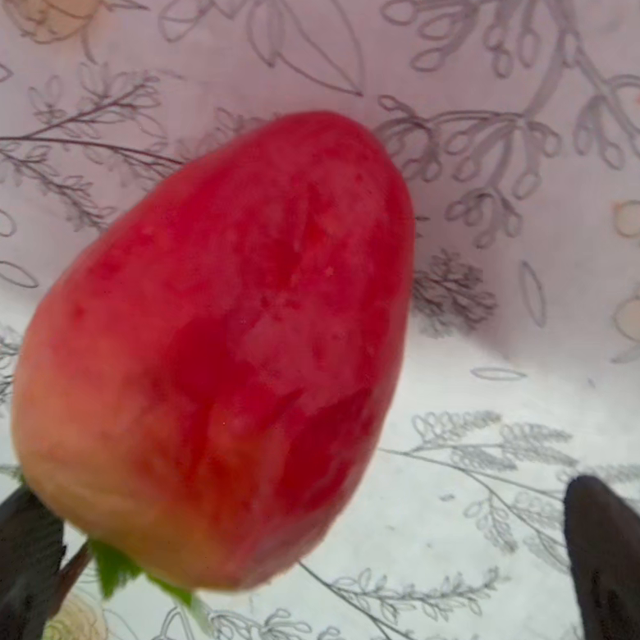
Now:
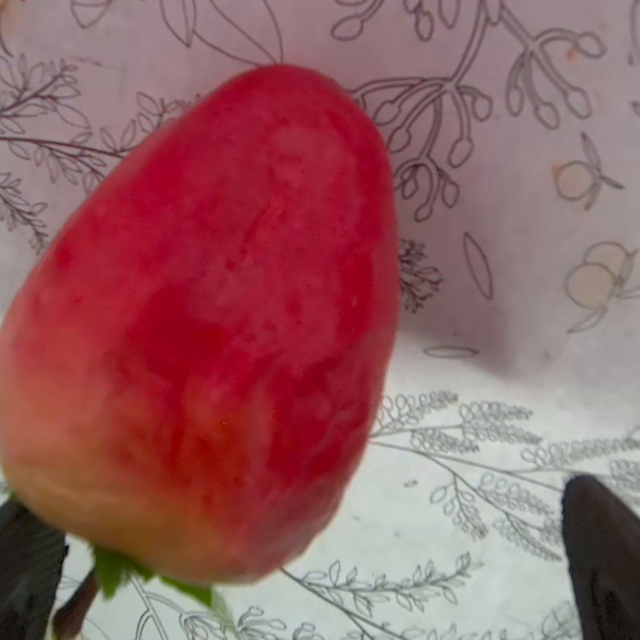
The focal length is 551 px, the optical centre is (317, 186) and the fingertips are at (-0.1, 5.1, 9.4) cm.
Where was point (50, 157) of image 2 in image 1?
[123, 163]
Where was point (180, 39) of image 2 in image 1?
[263, 59]
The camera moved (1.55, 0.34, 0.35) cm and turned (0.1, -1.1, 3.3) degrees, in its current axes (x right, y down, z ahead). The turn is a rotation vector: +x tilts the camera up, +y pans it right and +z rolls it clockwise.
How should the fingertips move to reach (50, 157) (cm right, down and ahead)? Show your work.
In image 1: (123, 163)
Lens distortion: small
Without the rotation = (123, 163) rotated by (-0.1, 1.1, -3.3) degrees = (134, 175)
Disparity in x = 134 - 50 = 84 px
Pixels from centre = 134 - 317 = -183 px
Depth = (focal length * move right - pixels from centre * move ahead) / disparity = (551 * 1.55 - (-183) * 0.35) / 84 = (854.05 - (-64.05)) / 84 = 918.1 / 84 = 10.9 cm
Right of the camera = (x - centre x) * depth / focal length = (50 - 317) * 10.9 / 551 = -5.3 cm
Down from the camera = (y - centre y) * depth / focal length = (157 - 186) * 10.9 / 551 = -0.6 cm
From the fingertips = (right, down, depth) - fingertips = (-5.3, -0.6, 10.9) - (-0.1, 5.1, 9.4) = (-5.2, -5.7, 1.5) cm
Between the fingers? no
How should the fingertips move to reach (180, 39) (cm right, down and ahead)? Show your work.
In image 1: (263, 59)
Lens distortion: small
Without the rotation = (263, 59) rotated by (-0.1, 1.1, -3.3) degrees = (267, 63)
Disparity in x = 267 - 180 = 87 px
Pixels from centre = 267 - 317 = -50 px
Depth = (focal length * move right - pixels from centre * move ahead) / disparity = (551 * 1.55 - (-50) * 0.35) / 87 = (854.05 - (-17.5)) / 87 = 871.55 / 87 = 10.0 cm
Right of the camera: about -2.5 cm
Down from the camera: about -2.5 cm
From the fingertips = (right, down, depth) - fingertips = (-2.5, -2.5, 10.0) - (-0.1, 5.1, 9.4) = (-2.4, -7.6, 0.6) cm
Between the fingers? no
